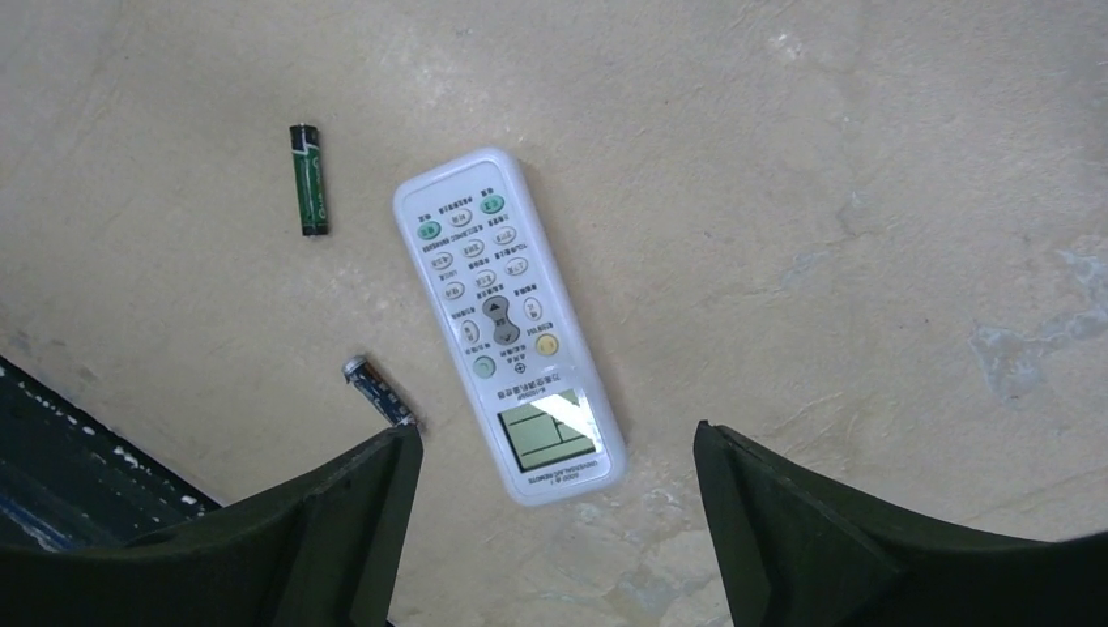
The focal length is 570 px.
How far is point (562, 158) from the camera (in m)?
0.214
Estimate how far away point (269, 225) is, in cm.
23.6
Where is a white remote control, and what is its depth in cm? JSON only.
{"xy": [467, 218], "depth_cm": 19.9}
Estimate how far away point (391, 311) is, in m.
0.235
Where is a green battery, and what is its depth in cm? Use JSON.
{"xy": [306, 133], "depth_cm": 21.9}
